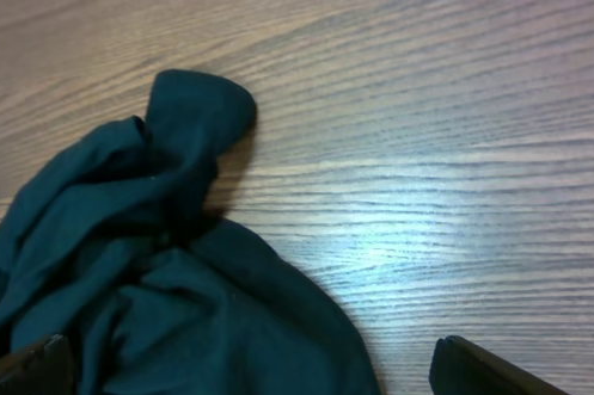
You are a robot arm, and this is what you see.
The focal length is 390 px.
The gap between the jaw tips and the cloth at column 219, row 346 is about 15.4 centimetres.
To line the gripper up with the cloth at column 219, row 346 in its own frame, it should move 2.0 centimetres to the left and 10.4 centimetres down.
